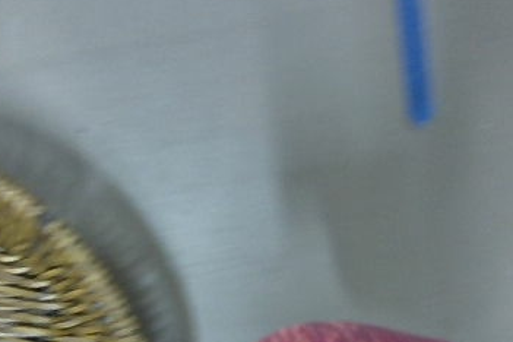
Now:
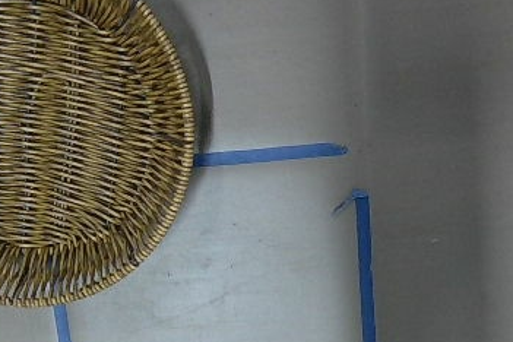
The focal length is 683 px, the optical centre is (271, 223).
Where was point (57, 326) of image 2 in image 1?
out of view
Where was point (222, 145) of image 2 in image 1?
out of view
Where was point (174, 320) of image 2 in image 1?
out of view
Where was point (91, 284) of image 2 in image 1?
out of view
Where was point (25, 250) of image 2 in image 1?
out of view
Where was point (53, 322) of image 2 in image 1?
out of view
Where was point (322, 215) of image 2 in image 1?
out of view
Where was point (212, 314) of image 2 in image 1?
out of view
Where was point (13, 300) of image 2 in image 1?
out of view
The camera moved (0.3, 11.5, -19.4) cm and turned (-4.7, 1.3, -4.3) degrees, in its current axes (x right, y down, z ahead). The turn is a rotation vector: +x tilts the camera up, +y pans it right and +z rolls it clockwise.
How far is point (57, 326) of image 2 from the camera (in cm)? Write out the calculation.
In image 1: out of view, so can't triangulate
Estimated depth: about 53.1 cm
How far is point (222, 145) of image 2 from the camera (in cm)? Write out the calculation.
In image 1: out of view, so can't triangulate
Estimated depth: about 49.4 cm
